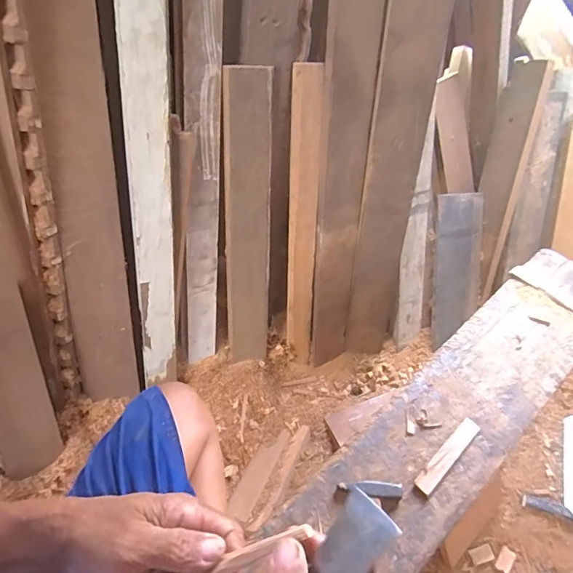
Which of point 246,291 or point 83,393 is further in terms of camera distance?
point 246,291

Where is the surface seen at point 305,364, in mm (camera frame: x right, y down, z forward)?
(55, 233, 1274)

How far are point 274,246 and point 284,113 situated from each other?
37.2cm

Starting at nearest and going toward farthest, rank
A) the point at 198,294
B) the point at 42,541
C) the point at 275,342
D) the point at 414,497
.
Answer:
1. the point at 42,541
2. the point at 414,497
3. the point at 198,294
4. the point at 275,342

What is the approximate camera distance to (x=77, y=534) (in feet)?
0.929

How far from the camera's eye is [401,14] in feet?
2.746

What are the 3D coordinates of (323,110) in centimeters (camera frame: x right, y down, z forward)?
(8.0, -38.3, 93.0)

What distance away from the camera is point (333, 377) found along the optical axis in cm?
130.5

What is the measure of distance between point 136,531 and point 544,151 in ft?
4.367

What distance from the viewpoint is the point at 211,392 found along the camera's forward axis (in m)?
1.134

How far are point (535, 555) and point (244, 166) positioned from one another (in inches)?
48.27

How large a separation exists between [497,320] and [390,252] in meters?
0.342

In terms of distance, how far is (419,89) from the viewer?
906mm

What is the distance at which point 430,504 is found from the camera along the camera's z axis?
0.623m

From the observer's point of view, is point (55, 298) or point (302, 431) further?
point (302, 431)

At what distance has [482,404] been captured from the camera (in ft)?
2.380

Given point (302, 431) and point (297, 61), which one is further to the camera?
point (302, 431)

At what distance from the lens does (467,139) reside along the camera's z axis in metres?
1.254

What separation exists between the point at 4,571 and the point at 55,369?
67.1 centimetres

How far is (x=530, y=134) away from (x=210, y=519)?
1.263 meters

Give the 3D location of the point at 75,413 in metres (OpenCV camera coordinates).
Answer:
(-0.474, 0.285, 0.960)

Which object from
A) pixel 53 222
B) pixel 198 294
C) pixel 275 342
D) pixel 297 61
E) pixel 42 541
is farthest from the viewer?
pixel 275 342

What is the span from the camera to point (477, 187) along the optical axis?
1.290 metres
